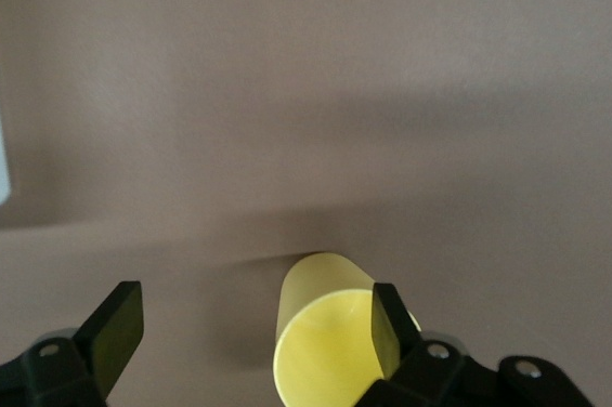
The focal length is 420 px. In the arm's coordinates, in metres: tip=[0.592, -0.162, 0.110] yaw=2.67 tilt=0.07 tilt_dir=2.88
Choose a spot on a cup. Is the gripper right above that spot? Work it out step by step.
Cup: at (326, 366)
Where the gripper would land: (255, 235)
Offset right in the image: about 0.040 m
Offset up in the image: about -0.069 m
Image right, in the arm's axes = (cos(yaw), sin(yaw)) = (cos(2.67), sin(2.67)) = (-0.891, 0.454)
Image up, in the arm's axes = (-sin(yaw), cos(yaw)) = (-0.454, -0.891)
Move = offset right * image right + offset up * image up = 0.040 * (-0.891, 0.454) + (-0.069) * (-0.454, -0.891) = (-0.004, 0.080) m
Goal = tip + move = (0.592, -0.162) + (-0.004, 0.080) = (0.588, -0.082) m
Length of the move = sqrt((-0.004)^2 + 0.080^2) = 0.080 m
Lined up (within 0.02 m)? 0.080 >= 0.02, so no
